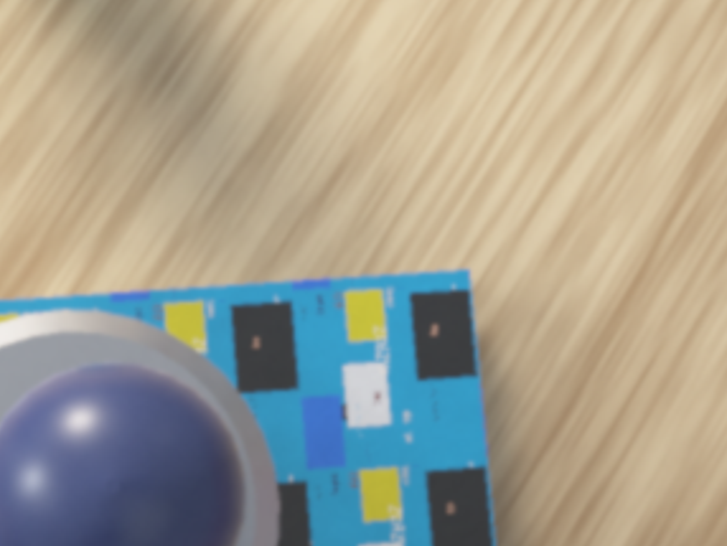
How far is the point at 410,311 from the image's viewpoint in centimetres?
62.4

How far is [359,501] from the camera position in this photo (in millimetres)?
614

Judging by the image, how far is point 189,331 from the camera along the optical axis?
616 mm

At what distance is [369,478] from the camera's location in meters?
0.61

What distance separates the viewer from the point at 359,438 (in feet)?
2.02

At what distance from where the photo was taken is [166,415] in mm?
310

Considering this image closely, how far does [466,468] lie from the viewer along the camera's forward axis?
619 mm

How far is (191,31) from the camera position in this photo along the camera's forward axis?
654mm
